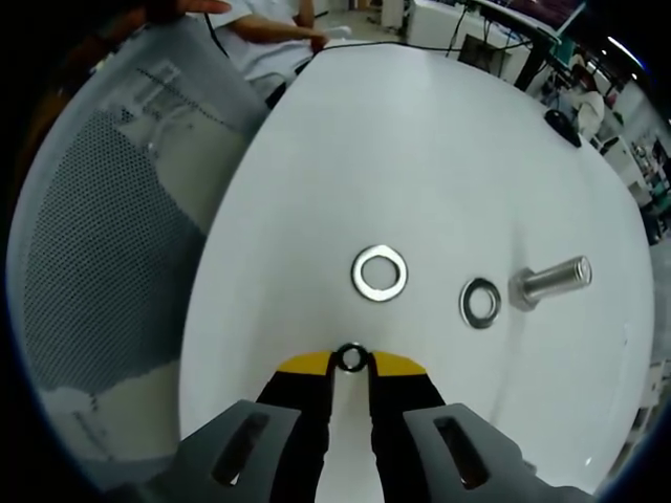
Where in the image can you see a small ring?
(352, 359)

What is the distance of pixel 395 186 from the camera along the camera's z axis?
0.156 metres

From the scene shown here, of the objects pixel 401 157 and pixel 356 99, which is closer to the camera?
pixel 401 157

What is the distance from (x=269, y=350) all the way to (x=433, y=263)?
118 mm

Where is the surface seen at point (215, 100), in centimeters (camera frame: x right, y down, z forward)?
(-14.5, -17.5, 17.1)

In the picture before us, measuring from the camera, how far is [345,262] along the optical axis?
0.138 metres

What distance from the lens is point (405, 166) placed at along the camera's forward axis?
0.530ft

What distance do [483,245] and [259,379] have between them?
180 millimetres

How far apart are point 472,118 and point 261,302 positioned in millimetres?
280

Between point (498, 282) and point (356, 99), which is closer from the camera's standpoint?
point (498, 282)

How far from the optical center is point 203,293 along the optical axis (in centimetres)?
13.1

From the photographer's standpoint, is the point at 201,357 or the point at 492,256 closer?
the point at 201,357

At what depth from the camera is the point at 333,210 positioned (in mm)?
149

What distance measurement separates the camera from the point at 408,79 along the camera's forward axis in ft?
0.689

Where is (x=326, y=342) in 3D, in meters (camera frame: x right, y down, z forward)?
(-0.011, 0.051, 0.124)

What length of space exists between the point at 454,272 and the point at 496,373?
83 millimetres

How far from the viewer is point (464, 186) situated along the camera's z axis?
6.19 inches

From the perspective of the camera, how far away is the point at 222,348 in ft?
0.396
